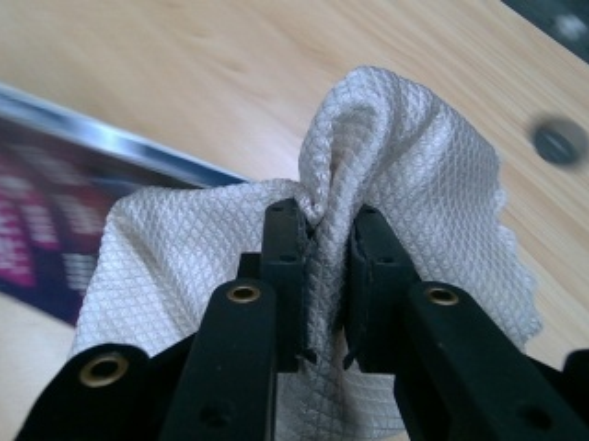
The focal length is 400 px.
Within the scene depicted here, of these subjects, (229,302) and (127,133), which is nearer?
(229,302)

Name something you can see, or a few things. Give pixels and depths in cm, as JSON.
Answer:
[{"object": "cloth", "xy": [392, 166], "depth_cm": 12.2}]

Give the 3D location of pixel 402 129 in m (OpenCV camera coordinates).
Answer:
(0.031, -0.026, 0.115)

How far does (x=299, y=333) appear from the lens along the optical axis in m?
0.079

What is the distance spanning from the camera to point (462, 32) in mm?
353

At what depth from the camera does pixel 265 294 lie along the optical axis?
0.234ft

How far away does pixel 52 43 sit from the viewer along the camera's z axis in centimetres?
32.6

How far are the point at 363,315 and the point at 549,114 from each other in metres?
0.326

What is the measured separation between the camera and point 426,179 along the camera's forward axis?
0.411 feet

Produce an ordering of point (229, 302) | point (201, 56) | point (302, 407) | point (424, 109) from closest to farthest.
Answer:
point (229, 302) → point (302, 407) → point (424, 109) → point (201, 56)

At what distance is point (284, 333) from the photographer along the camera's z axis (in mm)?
79

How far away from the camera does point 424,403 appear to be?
0.066 metres

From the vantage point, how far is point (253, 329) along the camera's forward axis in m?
0.062

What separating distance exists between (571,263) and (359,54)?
8.86 inches

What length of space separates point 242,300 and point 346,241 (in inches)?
1.34

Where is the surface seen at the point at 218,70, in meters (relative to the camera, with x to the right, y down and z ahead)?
(-0.062, -0.122, 0.323)

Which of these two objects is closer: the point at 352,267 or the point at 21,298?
the point at 352,267

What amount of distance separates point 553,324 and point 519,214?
0.077 meters
